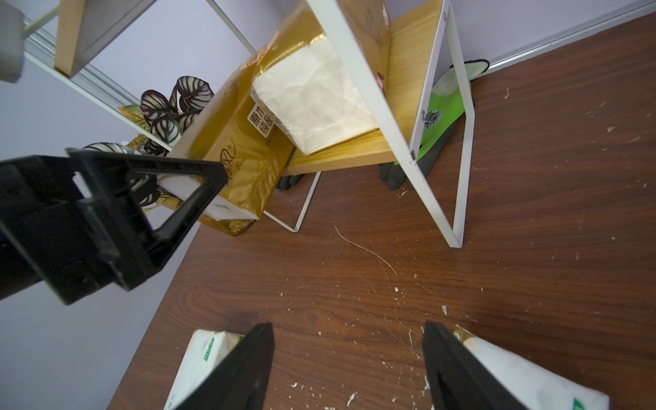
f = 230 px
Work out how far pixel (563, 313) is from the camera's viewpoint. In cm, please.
~19.6 cm
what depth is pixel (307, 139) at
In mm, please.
~202 mm
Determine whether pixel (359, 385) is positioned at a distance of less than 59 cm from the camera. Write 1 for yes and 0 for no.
1
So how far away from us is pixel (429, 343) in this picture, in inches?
~3.5 in
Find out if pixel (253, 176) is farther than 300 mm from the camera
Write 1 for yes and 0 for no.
0
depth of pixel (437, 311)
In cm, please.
~25.0 cm
